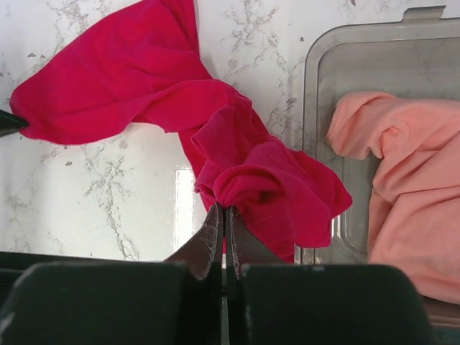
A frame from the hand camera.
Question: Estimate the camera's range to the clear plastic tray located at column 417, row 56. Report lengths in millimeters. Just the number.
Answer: 326

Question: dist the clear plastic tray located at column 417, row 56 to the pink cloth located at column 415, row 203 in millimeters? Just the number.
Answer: 172

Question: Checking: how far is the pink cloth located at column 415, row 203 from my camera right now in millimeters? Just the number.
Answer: 313

